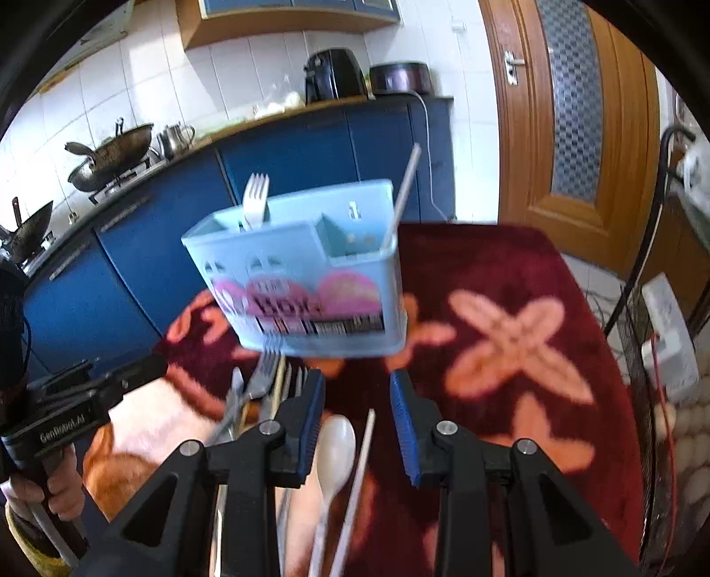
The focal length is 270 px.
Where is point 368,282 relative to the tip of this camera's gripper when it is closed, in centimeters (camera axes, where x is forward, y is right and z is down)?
(7.4, 0.9, -5.5)

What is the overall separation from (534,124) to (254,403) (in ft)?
4.838

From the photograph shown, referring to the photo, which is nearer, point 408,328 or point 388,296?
point 388,296

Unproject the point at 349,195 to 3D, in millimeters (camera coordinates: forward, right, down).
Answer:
(217, -6, -95)

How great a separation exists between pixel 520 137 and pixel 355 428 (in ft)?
4.717

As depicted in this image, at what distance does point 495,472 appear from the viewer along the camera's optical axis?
0.063 meters

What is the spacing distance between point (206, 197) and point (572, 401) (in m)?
0.807

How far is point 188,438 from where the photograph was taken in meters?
0.203

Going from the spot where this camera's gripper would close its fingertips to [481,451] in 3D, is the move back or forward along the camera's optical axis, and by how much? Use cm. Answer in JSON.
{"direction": "back", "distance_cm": 6.3}

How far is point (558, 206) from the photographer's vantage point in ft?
3.371

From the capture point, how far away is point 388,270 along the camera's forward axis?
0.198 meters

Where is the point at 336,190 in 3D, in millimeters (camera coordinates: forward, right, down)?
(216, -17, -100)

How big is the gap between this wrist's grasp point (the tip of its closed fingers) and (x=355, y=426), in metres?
0.086

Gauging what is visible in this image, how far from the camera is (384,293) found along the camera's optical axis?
0.210 metres

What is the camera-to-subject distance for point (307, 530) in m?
0.136

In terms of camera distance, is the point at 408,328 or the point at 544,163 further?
the point at 544,163

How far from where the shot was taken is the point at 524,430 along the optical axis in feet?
0.519

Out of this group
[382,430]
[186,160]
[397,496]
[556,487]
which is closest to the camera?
[556,487]

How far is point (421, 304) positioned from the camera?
0.293m

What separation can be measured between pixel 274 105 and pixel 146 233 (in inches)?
27.79

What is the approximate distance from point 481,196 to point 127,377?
168.0 cm

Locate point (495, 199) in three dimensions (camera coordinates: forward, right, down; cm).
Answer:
(132.4, 79.7, -62.0)

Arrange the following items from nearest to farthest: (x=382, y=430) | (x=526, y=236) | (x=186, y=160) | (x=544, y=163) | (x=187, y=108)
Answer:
(x=382, y=430) < (x=526, y=236) < (x=186, y=160) < (x=187, y=108) < (x=544, y=163)

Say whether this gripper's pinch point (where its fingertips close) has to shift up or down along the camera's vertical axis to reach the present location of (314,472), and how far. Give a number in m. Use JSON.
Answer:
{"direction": "down", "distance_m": 0.082}

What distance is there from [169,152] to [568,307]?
121.0 cm

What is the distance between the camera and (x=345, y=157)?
0.856m

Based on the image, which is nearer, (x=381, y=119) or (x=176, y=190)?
(x=176, y=190)
